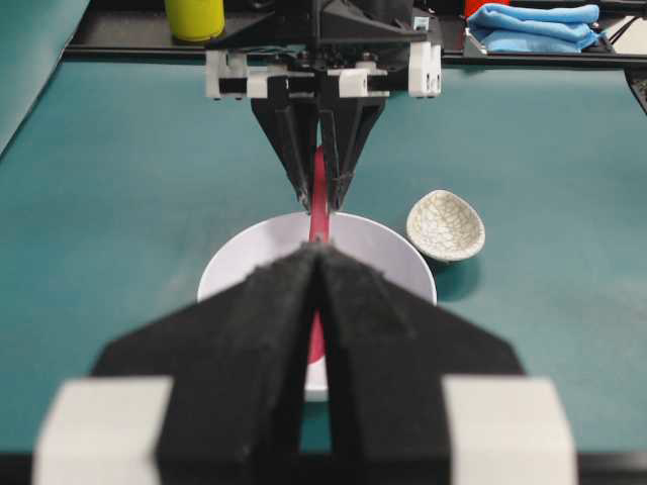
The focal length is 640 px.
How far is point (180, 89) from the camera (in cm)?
73.9
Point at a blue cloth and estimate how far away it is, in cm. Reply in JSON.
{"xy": [536, 24], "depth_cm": 82.2}
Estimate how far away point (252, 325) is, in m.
0.07
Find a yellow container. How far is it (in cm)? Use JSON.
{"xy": [194, 16], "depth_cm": 81.5}
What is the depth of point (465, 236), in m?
0.53
